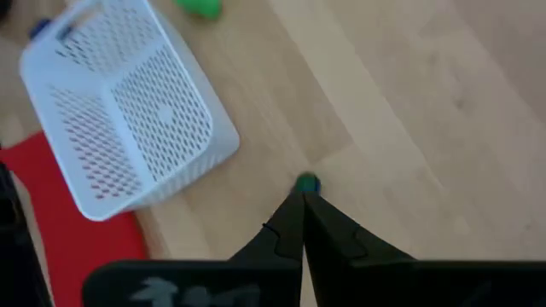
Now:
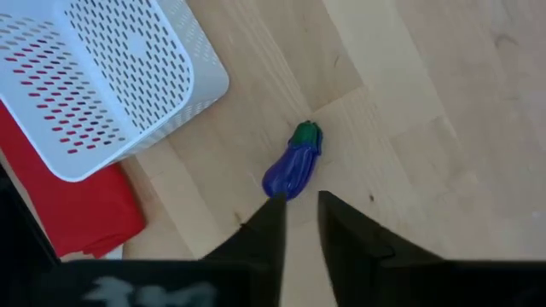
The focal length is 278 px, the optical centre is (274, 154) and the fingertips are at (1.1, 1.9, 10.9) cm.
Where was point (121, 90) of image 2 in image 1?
[147, 150]
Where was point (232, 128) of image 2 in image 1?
[240, 181]
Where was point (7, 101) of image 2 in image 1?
[56, 151]
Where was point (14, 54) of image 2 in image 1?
[69, 118]
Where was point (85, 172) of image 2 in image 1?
[108, 212]
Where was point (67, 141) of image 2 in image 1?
[97, 188]
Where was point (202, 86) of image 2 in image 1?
[218, 139]
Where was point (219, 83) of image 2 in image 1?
[231, 140]
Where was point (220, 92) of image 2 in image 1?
[232, 148]
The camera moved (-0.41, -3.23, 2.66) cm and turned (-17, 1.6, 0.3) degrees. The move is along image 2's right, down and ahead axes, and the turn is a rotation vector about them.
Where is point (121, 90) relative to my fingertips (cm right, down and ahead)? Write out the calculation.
In image 1: (147, 150)
Lens distortion: small
Corrected for the turn = (147, 150) rotated by (17, -1.6, -0.3) degrees = (131, 65)
Parallax in y = 65 - 90 = -25 px
Pixels from centre = 65 - 154 = -89 px
Depth = (focal length × move down - pixels from centre × move ahead) / parallax = (278 × (-3.23) - (-89) × 2.66) / (-25) = (-897.94 - (-236.74)) / (-25) = -661.2 / (-25) = 26.4 cm
Right of the camera ≈ -14.7 cm
Down from the camera ≈ -6.1 cm
Offset = (right, down, depth) - fingertips = (-14.7, -6.1, 26.4) - (1.1, 1.9, 10.9) = (-15.8, -8.0, 15.5) cm
If I closed now, would that point be between the fingertips? no
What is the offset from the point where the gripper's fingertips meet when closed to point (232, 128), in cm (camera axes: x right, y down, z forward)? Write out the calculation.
In image 1: (240, 181)
Lens distortion: small
Corrected for the turn = (240, 181) rotated by (17, -1.6, -0.3) degrees = (231, 98)
Parallax in y = 98 - 128 = -30 px
Pixels from centre = 98 - 154 = -56 px
Depth = (focal length × move down - pixels from centre × move ahead) / parallax = (278 × (-3.23) - (-56) × 2.66) / (-30) = (-897.94 - (-148.96)) / (-30) = -748.98 / (-30) = 25.0 cm
Right of the camera = (x - centre x) × depth / focal length = (232 - 274) × 25.0 / 278 = -3.8 cm
Down from the camera = (y - centre y) × depth / focal length = (128 - 154) × 25.0 / 278 = -2.3 cm
Offset = (right, down, depth) - fingertips = (-3.8, -2.3, 25.0) - (1.1, 1.9, 10.9) = (-4.9, -4.2, 14.1) cm
If I closed now, would that point be between the fingertips? no
